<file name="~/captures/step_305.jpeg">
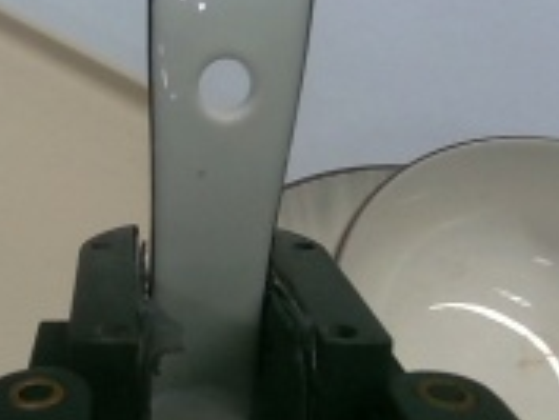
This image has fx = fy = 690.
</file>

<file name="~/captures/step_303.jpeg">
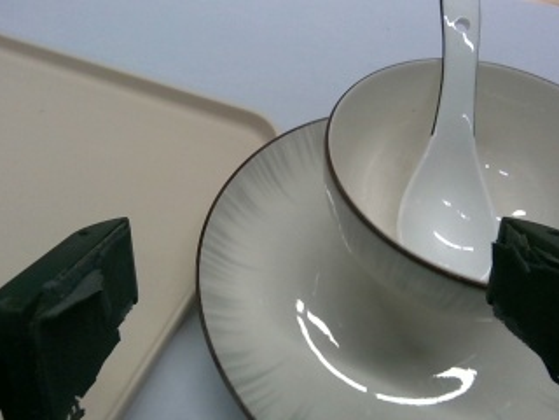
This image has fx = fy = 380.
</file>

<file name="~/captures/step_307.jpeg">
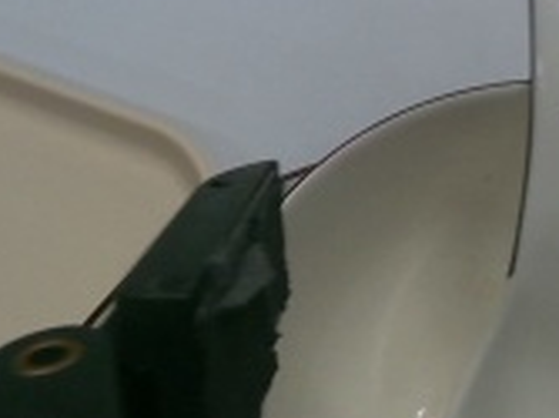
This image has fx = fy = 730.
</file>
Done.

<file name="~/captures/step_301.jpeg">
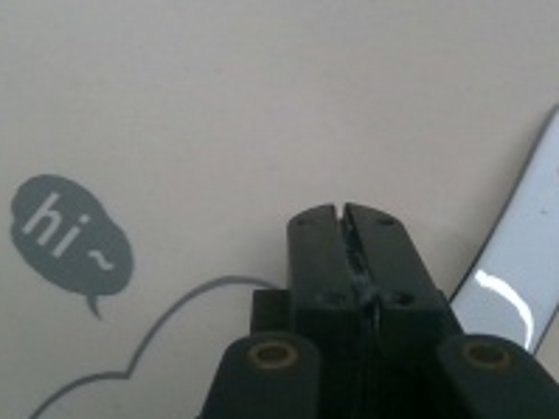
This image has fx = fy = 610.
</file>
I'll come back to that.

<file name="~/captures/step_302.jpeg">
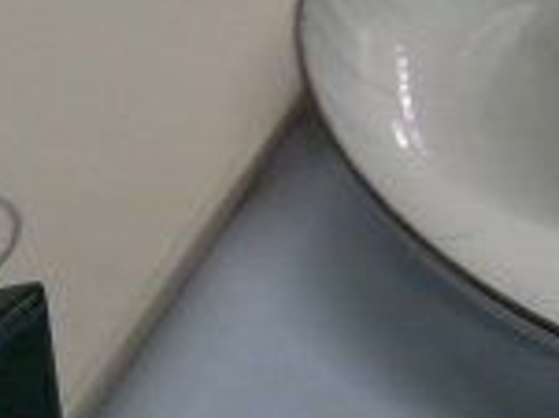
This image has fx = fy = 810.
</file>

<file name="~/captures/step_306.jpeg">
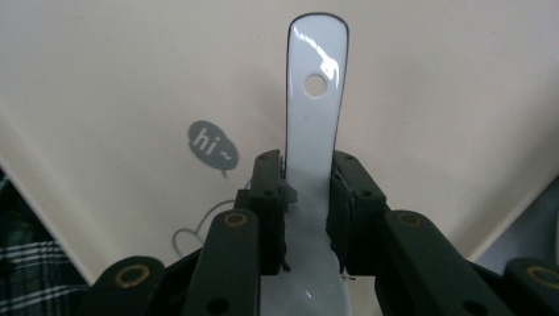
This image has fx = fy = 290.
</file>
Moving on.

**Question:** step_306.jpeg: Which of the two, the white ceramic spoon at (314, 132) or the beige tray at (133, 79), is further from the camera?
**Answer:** The beige tray

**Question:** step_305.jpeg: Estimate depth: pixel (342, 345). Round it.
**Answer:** Approximately 8 centimeters

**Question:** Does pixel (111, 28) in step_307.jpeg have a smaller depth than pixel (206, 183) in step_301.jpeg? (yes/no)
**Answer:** No

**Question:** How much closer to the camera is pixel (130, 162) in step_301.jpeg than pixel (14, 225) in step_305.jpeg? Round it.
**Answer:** 13 centimeters

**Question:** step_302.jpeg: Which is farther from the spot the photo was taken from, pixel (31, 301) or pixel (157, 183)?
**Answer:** Pixel (157, 183)

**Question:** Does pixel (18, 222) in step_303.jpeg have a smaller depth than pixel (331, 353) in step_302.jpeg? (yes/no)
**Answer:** No

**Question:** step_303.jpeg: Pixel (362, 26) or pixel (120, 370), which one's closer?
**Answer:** Pixel (120, 370)

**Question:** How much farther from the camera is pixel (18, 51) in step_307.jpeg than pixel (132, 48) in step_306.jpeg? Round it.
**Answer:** 9 centimeters

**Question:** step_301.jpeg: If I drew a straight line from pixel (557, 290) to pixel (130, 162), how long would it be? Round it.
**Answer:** Approximately 9 centimeters

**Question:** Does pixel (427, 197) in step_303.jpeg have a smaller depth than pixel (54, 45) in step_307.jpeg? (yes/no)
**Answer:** Yes

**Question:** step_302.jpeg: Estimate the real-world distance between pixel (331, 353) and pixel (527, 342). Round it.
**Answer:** Approximately 4 centimeters

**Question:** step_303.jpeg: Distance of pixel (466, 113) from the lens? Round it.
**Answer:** Approximately 17 centimeters

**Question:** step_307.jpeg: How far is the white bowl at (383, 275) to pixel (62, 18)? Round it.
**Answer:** Approximately 16 centimeters

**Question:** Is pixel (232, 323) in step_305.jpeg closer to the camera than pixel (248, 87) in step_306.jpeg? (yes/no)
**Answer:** Yes

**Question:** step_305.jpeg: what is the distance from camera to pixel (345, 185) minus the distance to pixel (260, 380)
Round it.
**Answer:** Approximately 16 centimeters

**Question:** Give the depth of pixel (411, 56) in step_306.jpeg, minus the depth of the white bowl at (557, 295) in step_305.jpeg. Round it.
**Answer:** -9 centimeters

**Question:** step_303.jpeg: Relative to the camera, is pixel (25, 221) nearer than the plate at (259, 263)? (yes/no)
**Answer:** No

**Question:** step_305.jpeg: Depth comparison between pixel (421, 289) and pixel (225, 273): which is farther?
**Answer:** Pixel (421, 289)

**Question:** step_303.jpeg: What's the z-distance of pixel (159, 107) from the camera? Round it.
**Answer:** Approximately 26 centimeters

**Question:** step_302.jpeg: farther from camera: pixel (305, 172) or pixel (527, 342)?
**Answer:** Pixel (305, 172)

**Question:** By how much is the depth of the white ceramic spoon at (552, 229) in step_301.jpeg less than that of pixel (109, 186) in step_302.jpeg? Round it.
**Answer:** 8 centimeters

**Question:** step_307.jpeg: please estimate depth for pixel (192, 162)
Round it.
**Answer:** Approximately 21 centimeters

